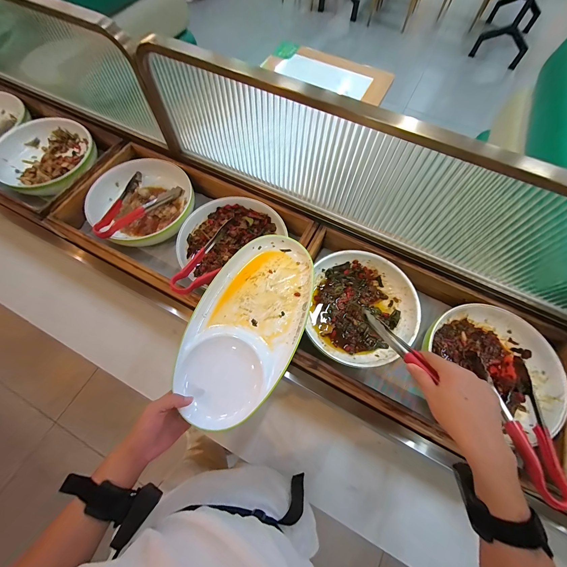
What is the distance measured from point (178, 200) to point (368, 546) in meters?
1.576

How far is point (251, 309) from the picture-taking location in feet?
1.647

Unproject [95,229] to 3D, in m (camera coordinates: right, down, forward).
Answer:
(-0.406, -0.116, 0.558)

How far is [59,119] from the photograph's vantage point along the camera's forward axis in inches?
29.11

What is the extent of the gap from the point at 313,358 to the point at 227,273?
0.754 ft

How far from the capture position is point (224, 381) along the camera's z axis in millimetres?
449

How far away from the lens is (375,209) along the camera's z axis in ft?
2.916

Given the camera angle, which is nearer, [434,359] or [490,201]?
[434,359]

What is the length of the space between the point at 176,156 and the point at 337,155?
1.506ft

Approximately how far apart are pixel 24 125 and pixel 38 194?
9.11 inches

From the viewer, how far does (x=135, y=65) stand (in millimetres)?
500

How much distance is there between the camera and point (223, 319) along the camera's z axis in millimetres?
493

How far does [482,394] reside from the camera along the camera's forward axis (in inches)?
12.87

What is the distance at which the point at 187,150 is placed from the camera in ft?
2.132

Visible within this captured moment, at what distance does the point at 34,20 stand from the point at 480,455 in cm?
153.4

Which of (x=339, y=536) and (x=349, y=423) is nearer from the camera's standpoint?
(x=349, y=423)

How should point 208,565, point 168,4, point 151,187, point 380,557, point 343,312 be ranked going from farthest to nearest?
1. point 168,4
2. point 380,557
3. point 151,187
4. point 343,312
5. point 208,565

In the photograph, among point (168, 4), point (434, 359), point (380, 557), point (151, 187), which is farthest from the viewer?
point (168, 4)

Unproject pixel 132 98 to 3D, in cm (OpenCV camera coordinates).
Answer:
(-52.7, -64.8, 90.3)

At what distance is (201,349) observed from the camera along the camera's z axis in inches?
18.22

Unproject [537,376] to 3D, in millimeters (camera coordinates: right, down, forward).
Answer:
(504, 184, 512)

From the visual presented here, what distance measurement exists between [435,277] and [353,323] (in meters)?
0.194

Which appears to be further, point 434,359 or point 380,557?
point 380,557
